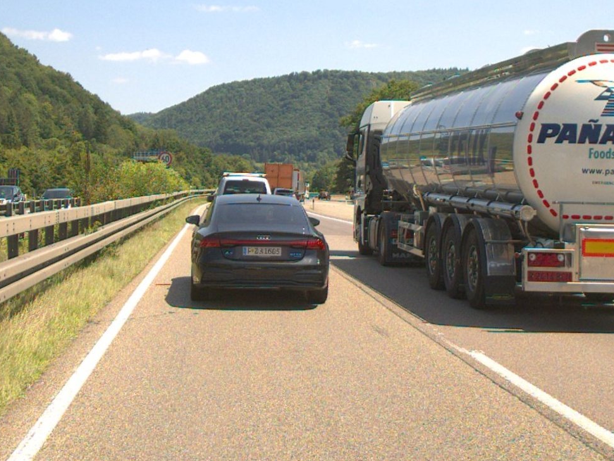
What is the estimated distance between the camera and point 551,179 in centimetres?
1202

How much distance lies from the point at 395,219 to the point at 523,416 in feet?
44.9

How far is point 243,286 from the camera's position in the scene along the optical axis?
12.9m

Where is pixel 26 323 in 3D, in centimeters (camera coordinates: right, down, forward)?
(-268, 85, 968)

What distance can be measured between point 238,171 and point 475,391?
2097 centimetres

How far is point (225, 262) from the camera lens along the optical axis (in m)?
12.7

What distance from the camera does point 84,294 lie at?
12.8 m

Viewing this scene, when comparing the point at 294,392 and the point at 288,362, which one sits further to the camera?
the point at 288,362

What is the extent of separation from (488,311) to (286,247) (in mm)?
2675

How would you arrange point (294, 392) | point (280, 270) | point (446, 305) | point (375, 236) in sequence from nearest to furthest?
point (294, 392) → point (280, 270) → point (446, 305) → point (375, 236)

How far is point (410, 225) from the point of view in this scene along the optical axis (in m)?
20.5

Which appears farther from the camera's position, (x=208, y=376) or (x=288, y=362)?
(x=288, y=362)

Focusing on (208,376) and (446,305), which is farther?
(446,305)

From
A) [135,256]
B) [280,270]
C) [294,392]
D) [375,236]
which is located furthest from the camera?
[375,236]

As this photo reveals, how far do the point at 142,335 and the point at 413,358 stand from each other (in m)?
2.80

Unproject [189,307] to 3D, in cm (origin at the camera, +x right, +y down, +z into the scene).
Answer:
(-148, 92, 1282)

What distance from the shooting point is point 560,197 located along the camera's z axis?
1193 cm

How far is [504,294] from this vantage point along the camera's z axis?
42.4 ft

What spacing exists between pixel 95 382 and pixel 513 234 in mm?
6268

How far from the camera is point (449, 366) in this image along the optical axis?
8986 mm

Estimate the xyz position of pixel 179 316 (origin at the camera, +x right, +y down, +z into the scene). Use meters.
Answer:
(-1.48, 0.96, 11.87)

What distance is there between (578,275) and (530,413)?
4521mm

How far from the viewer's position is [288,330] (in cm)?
1102
